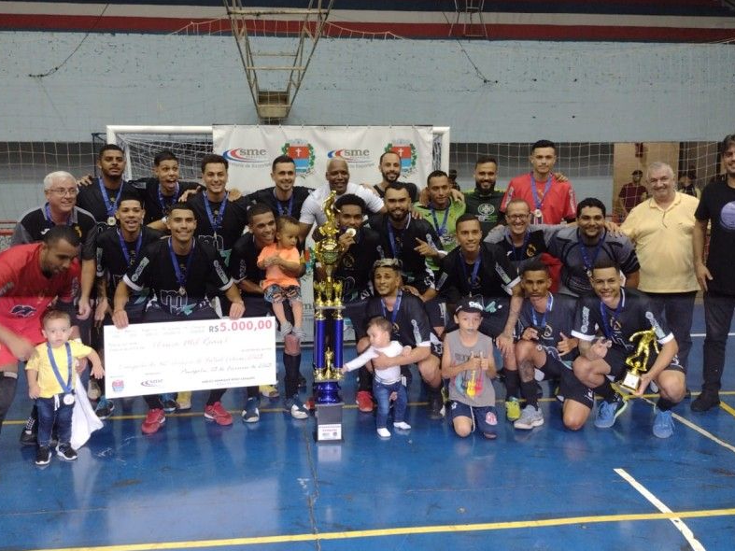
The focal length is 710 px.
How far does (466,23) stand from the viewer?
52.3 feet

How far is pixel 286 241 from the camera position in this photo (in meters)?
5.79

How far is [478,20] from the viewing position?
17034 mm

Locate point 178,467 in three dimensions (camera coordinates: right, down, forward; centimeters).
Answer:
(-132, 134, 492)

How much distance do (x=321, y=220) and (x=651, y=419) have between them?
126 inches

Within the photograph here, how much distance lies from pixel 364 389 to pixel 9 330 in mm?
2925

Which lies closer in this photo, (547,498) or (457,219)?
(547,498)

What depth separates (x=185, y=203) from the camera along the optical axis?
18.1ft

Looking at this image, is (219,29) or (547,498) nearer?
(547,498)

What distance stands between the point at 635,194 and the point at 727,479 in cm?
1026

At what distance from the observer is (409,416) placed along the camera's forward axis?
597cm

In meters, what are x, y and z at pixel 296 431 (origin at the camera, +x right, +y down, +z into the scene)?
(-0.56, 1.23, 5.57)

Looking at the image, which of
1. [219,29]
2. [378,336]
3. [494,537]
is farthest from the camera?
[219,29]

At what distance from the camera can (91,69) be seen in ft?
39.1

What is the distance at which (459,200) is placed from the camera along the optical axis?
6.82 metres

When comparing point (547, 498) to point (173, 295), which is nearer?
point (547, 498)

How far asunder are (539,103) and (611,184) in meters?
2.32

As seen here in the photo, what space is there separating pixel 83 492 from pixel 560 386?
12.6 ft

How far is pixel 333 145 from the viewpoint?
8.48m

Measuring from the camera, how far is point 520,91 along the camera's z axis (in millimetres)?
12994

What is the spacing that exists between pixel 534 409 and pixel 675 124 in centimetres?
972

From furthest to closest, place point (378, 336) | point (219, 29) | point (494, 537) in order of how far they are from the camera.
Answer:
point (219, 29) > point (378, 336) > point (494, 537)

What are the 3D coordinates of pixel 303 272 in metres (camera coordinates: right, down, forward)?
(-0.54, -0.03, 5.92)
